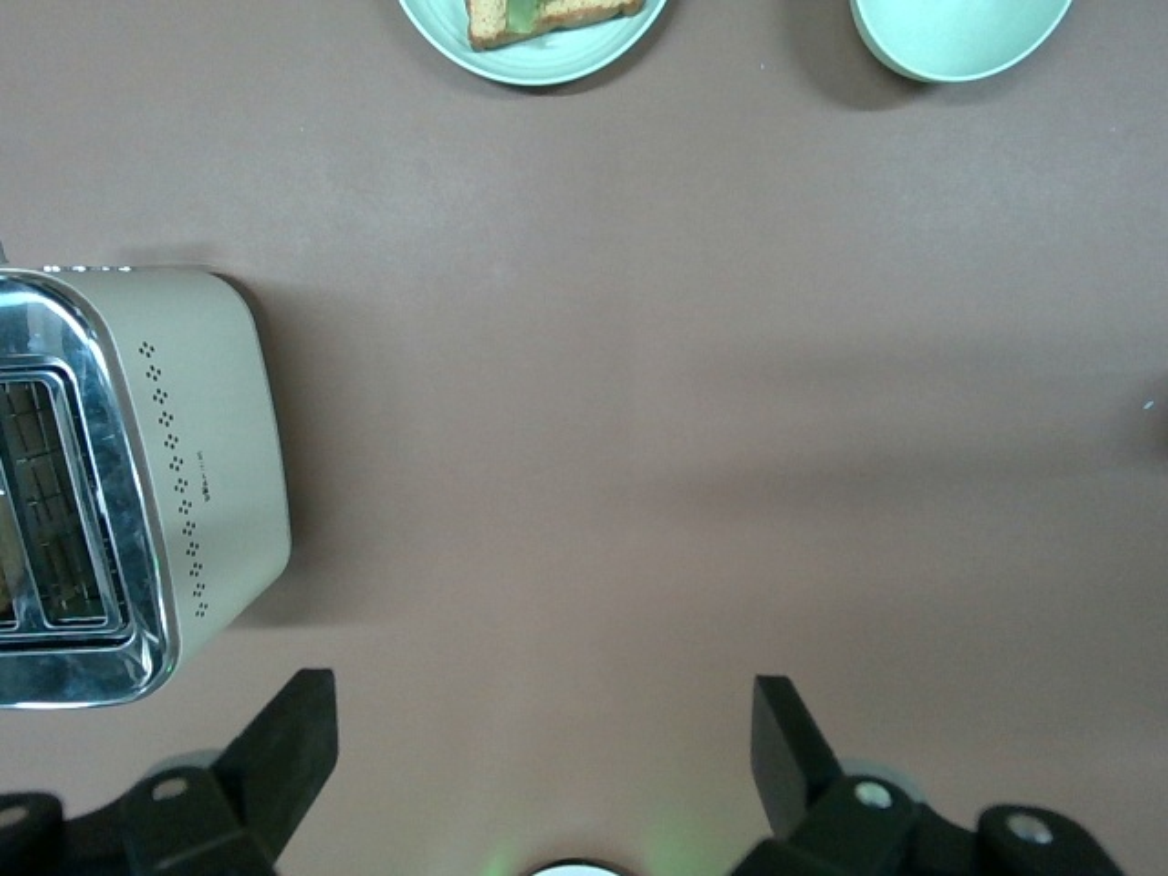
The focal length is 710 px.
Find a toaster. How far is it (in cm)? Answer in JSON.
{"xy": [143, 500], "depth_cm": 38.0}
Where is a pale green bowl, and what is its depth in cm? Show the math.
Location: (935, 41)
Edges: (864, 41), (1042, 41)
Span in pixels = 1042 - 864 = 178 px
True span ≈ 10.5 cm
Depth = focal length * true span / span in pixels = 710 * 10.5 / 178 = 41.9 cm
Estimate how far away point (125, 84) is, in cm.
49.4
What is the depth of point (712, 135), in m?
0.492
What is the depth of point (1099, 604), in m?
0.568
